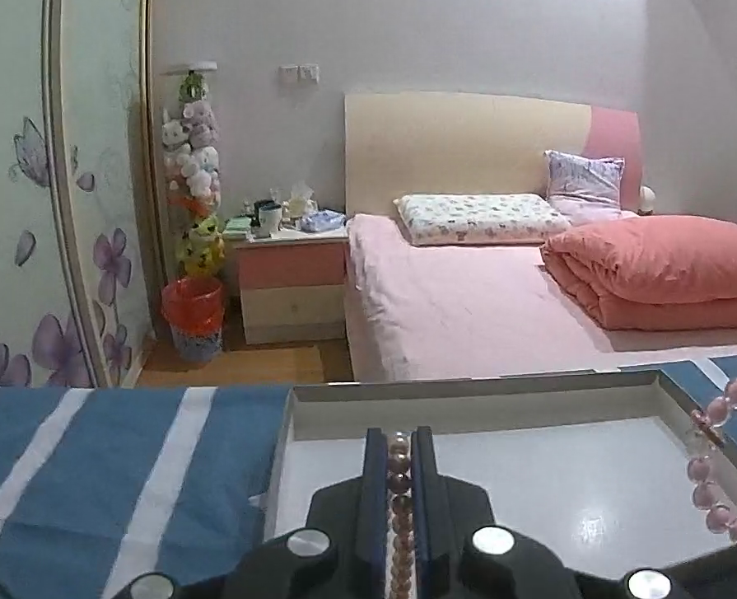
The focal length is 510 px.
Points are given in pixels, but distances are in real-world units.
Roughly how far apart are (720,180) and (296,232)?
2.438 metres

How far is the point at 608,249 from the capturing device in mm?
1259

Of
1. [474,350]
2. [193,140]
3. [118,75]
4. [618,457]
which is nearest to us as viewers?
[618,457]

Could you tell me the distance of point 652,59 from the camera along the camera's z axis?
214.5 centimetres

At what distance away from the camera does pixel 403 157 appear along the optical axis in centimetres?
216.7

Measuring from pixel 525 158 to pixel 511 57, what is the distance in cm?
49.4

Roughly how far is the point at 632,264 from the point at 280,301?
135.8 cm

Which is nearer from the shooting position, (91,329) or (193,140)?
(91,329)

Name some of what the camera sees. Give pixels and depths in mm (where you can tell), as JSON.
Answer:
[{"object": "small pink pearl bracelet", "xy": [398, 533]}, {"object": "grey tray", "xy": [722, 434]}, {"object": "blue striped cloth", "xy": [72, 492], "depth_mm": 304}]

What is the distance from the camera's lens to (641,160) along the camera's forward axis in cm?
233.5

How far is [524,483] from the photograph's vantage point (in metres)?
0.323

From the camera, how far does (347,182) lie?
86.02 inches

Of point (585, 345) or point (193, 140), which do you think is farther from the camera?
point (193, 140)

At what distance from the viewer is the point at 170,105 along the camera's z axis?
1.920 metres

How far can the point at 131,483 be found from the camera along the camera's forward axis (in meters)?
0.322

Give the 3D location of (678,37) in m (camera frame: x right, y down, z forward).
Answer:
(1.660, -1.459, 2.106)

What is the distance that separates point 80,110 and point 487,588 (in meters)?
1.753

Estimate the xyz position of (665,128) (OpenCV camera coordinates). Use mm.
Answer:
(1586, -942, 2282)
